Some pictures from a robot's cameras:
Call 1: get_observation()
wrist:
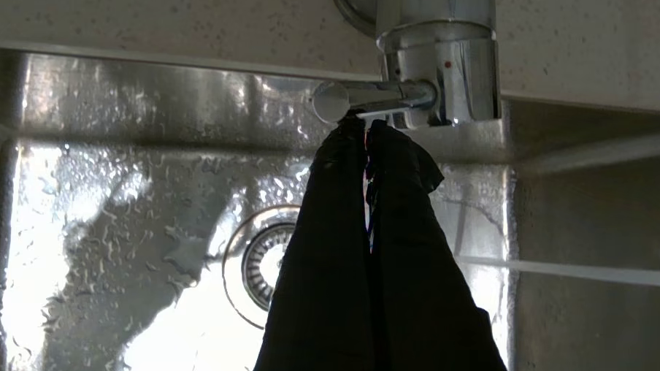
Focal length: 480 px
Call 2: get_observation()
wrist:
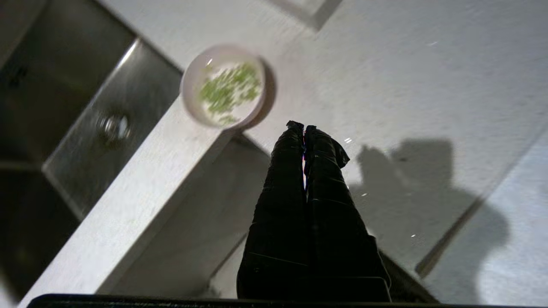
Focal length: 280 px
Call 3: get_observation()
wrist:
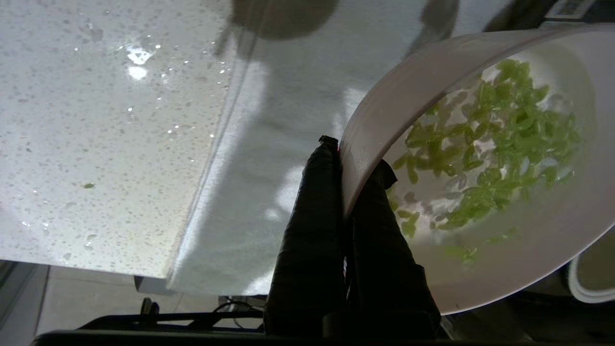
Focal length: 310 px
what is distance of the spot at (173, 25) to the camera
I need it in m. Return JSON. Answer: {"estimate_m": 0.22}
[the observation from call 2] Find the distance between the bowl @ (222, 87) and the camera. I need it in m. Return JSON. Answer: {"estimate_m": 0.39}
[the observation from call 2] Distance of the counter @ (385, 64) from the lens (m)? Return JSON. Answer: {"estimate_m": 0.32}
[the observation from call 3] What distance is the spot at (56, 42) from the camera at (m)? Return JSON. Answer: {"estimate_m": 0.20}
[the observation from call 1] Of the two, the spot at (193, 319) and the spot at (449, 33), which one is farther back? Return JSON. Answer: {"estimate": "spot at (193, 319)"}
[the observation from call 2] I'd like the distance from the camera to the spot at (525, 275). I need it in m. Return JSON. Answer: {"estimate_m": 0.28}
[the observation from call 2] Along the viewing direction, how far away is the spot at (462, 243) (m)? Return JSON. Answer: {"estimate_m": 0.30}
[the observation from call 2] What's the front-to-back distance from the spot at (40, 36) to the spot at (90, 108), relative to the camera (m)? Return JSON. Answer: {"estimate_m": 0.15}
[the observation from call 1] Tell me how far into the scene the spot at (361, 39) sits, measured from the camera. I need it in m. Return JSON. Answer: {"estimate_m": 0.23}
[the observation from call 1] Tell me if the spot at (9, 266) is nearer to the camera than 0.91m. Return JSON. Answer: {"estimate": true}
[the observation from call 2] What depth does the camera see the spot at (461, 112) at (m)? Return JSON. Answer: {"estimate_m": 0.30}
